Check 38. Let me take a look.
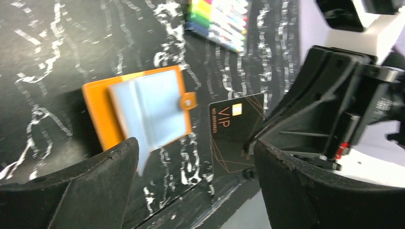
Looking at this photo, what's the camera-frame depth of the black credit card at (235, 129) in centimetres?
19.4 centimeters.
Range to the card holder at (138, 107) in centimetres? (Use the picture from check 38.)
24.6 centimeters.
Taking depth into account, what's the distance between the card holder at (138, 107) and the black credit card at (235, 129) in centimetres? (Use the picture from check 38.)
12.0 centimeters.
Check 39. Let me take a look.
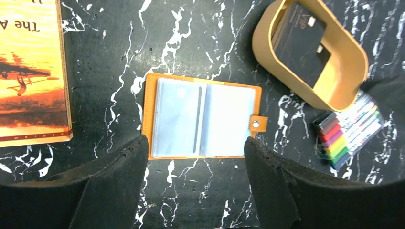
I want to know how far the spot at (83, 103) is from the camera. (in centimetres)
22.1 centimeters.
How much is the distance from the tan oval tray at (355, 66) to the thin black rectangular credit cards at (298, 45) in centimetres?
12.1 centimeters.
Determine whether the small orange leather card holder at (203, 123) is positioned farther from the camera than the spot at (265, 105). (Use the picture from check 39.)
No.
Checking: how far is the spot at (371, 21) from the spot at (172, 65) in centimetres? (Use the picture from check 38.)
21.9 centimeters.
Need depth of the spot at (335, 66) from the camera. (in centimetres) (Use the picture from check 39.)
33.6 centimeters.
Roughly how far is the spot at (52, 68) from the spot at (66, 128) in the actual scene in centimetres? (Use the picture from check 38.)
5.9 centimeters.
